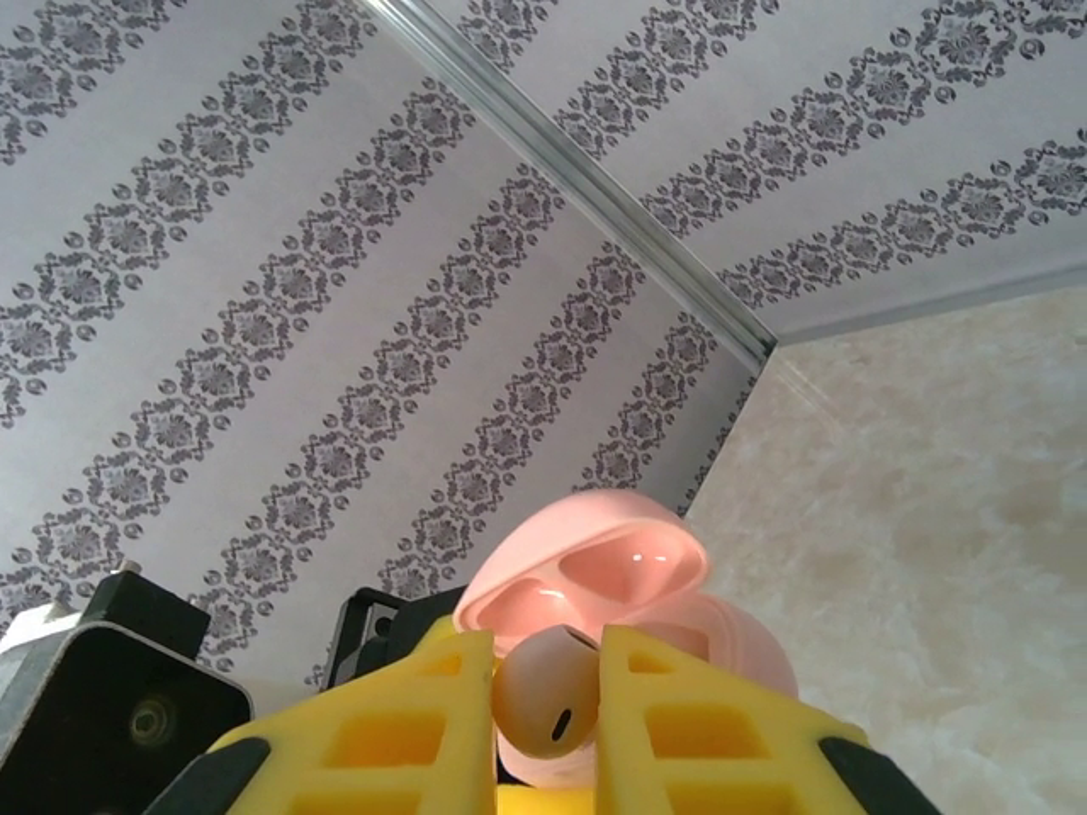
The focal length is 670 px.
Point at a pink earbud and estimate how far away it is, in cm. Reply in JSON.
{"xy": [546, 696], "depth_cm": 8.1}
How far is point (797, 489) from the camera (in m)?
0.626
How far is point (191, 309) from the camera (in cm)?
62.1
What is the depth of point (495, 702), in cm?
8.3
